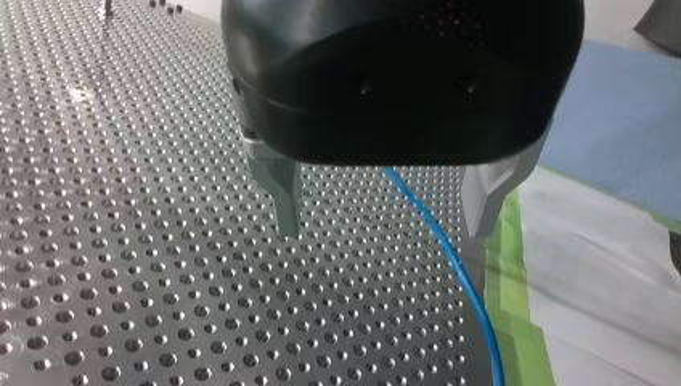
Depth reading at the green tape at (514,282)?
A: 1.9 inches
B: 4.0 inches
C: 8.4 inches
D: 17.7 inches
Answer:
D
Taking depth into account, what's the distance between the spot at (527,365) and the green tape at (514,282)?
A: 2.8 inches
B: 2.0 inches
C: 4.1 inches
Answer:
C
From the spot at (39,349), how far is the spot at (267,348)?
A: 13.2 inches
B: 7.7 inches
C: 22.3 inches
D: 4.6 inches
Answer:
D
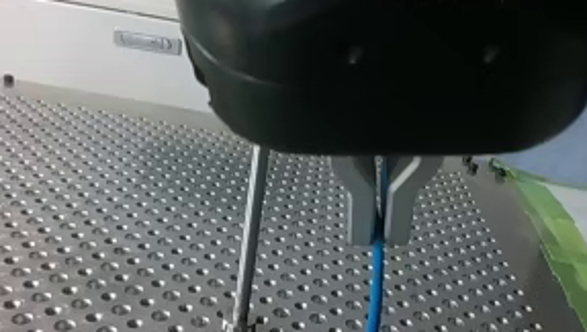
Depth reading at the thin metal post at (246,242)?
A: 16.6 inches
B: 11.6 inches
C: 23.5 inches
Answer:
B
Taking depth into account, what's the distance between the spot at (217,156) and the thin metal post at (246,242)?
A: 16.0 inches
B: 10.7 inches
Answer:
B
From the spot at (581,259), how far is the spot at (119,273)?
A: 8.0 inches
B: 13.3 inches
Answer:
B
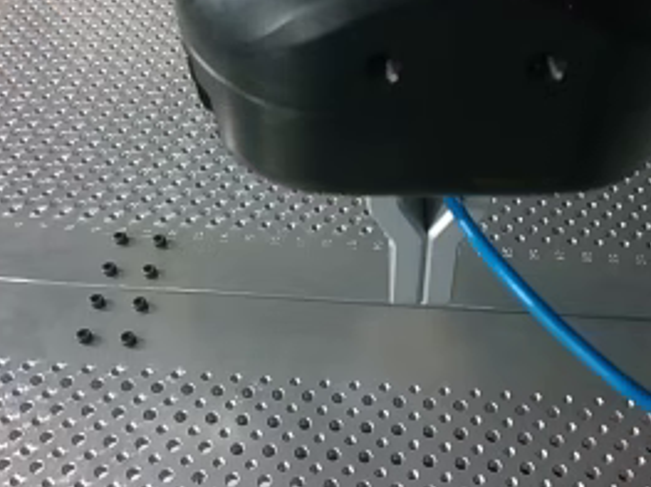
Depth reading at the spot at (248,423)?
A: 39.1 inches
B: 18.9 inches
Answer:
B
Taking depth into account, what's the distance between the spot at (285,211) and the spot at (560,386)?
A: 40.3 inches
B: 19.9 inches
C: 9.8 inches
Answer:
C
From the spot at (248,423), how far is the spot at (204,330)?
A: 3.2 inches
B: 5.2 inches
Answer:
A
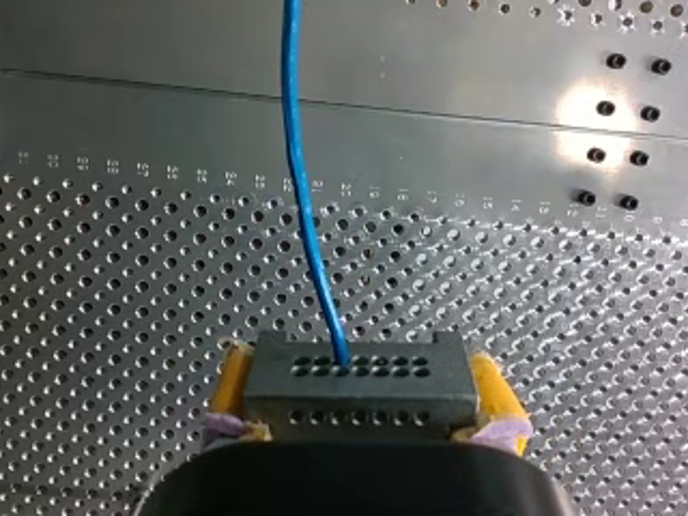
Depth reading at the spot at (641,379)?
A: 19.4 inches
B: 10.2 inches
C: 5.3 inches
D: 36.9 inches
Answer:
A
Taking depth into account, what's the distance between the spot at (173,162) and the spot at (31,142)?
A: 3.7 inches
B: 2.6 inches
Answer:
A
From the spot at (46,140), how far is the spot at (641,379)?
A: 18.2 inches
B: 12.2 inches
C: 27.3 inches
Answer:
A
